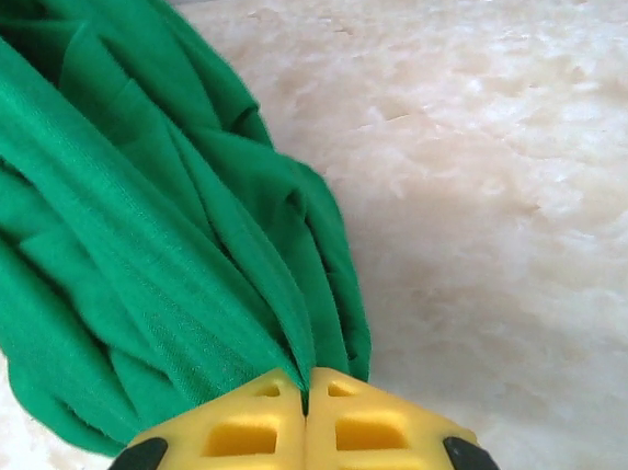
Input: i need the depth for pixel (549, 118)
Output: 31.8 centimeters, roughly.
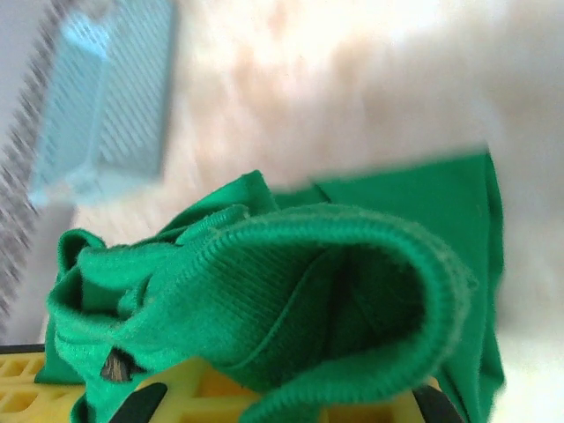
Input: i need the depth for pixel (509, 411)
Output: 16.4 centimeters, roughly.
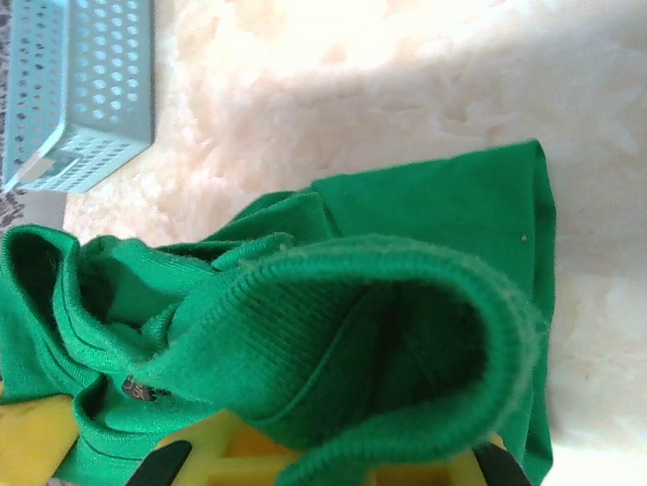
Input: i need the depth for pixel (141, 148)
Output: 39.9 centimeters, roughly.
